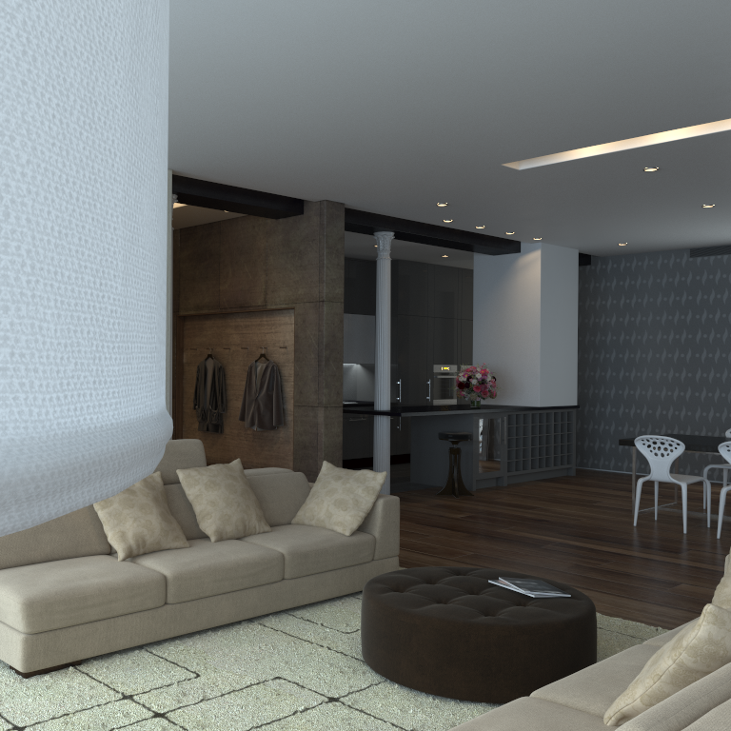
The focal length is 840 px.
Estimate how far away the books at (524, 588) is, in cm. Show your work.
Opposite edges: (489, 582), (569, 594)
Real span ≈ 38.3 cm
Span in the image = √((569 − 489)² + (594 − 582)²) = 81 px
Distance from the camera = focal length × real span ÷ span in the image = 840 × 38.3 ÷ 81 = 397.2 cm
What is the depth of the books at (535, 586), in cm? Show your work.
Opposite edges: (490, 582), (569, 594)
Real span ≈ 37.5 cm
Span in the image = √((569 − 490)² + (594 − 582)²) = 80 px
Distance from the camera = focal length × real span ÷ span in the image = 840 × 37.5 ÷ 80 = 393.8 cm
